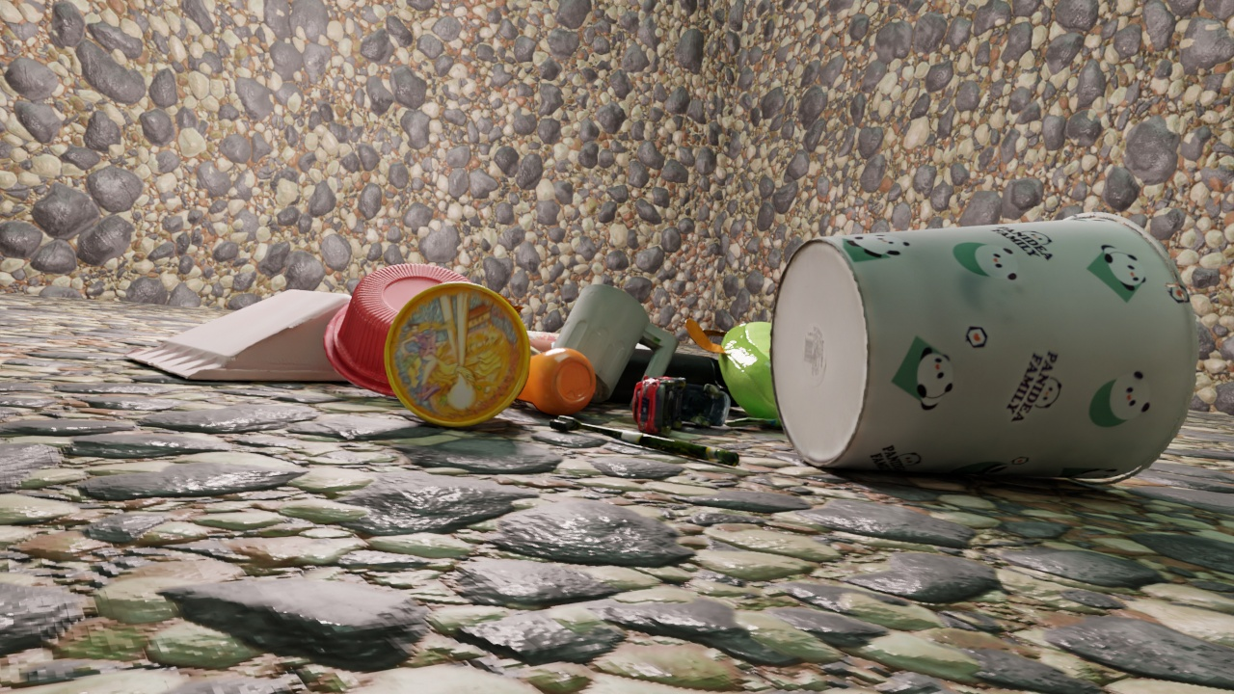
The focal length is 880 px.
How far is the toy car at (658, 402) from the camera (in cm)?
83.0
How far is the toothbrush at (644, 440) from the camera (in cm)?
71.5
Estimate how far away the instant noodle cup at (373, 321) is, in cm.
93.4
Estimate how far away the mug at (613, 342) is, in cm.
95.7
